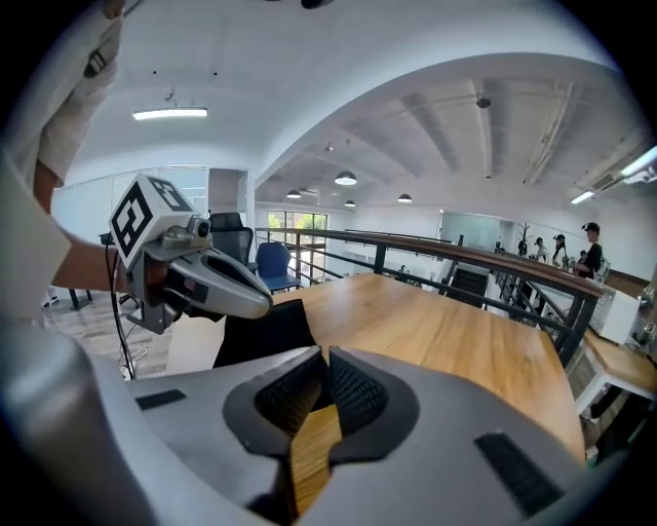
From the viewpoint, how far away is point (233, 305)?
130 millimetres

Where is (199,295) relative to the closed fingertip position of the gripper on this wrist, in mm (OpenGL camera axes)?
(-108, 30, -8)

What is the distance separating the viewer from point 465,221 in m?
4.583

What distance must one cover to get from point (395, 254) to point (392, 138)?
4.314 metres

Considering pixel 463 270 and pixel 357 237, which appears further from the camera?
pixel 463 270

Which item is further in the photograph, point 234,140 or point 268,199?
point 268,199

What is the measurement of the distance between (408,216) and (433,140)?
3226mm

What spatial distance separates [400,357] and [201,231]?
1.423ft

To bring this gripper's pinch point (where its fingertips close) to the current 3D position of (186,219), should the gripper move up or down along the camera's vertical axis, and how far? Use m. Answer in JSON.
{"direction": "up", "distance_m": 0.108}

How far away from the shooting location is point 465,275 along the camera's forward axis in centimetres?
426.6

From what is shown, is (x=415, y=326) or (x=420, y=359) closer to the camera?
(x=420, y=359)

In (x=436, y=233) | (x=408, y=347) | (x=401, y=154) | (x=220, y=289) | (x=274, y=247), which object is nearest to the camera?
(x=220, y=289)

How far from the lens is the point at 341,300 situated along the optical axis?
23.12 inches

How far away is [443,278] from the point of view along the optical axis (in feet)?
12.654

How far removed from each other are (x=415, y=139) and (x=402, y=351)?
185.27 inches

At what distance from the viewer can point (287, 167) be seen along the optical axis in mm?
4750

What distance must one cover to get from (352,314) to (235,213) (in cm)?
139.2

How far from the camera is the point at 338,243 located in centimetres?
709.9

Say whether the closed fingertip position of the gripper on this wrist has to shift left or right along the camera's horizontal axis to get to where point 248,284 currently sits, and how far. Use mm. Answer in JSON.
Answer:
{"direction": "left", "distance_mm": 83}

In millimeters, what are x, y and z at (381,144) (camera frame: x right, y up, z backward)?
(1421, 3343, -3346)

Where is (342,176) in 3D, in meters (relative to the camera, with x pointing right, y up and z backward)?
(0.310, 2.026, -3.047)

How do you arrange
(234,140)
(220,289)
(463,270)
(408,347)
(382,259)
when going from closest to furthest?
(220,289) < (408,347) < (382,259) < (234,140) < (463,270)

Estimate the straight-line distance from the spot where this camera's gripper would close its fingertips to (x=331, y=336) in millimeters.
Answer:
308

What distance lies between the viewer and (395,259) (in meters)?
6.197

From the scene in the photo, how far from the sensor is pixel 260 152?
2.846 m

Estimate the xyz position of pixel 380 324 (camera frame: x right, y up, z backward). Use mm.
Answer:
(159, -165, -444)

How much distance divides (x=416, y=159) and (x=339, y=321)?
18.072 feet
